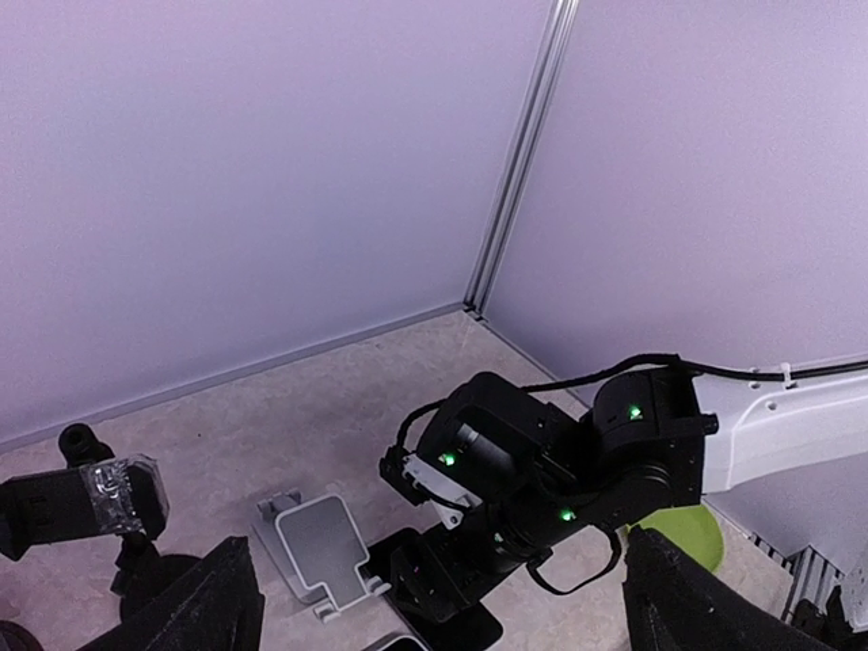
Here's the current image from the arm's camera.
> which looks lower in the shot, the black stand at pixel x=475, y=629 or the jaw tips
The black stand at pixel x=475, y=629.
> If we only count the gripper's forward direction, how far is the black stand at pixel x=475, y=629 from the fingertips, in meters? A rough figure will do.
0.16
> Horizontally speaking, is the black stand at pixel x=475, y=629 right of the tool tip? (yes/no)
Yes.
